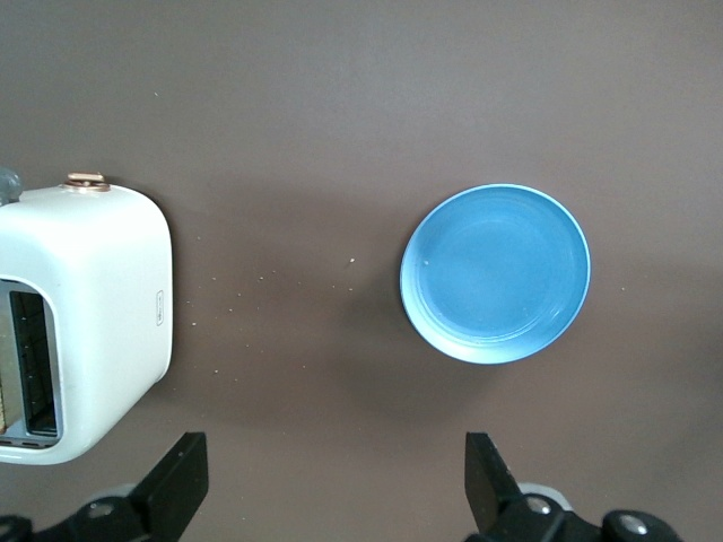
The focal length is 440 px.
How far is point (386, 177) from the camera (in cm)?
45.5
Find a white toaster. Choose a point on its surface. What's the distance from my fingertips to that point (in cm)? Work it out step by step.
Where the fingertips would meet: pixel (337, 441), depth ≈ 16.4 cm
White toaster: pixel (86, 307), depth ≈ 33.5 cm
Forward = object depth - fingertip depth = 33.5 - 16.4 = 17.1 cm
Right of the fingertips ≈ -20.5 cm
Down from the fingertips ≈ -3.7 cm
Total distance = √(forward² + right² + down²) = √(17.1² + (-20.5)² + (-3.7)²) = 27.0 cm
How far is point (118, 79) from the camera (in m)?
0.430
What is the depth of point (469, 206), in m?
0.449
